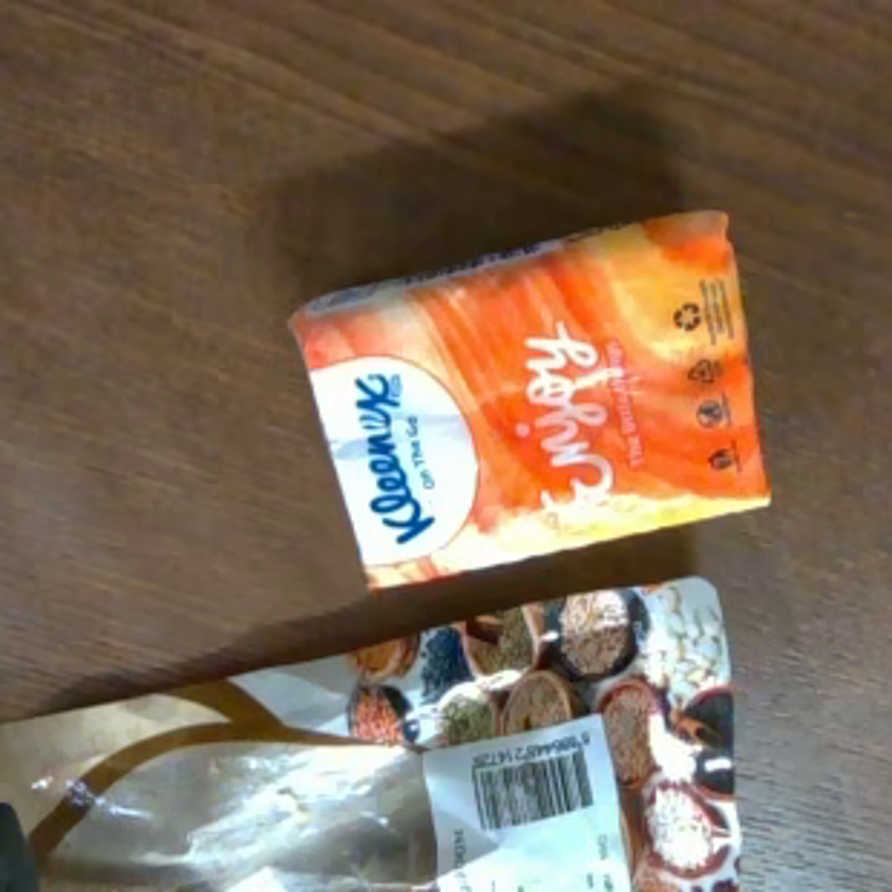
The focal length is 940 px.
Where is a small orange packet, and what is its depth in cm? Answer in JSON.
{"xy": [530, 375], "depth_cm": 15.7}
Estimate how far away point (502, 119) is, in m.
0.173
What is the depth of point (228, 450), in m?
0.192
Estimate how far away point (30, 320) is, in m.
0.186
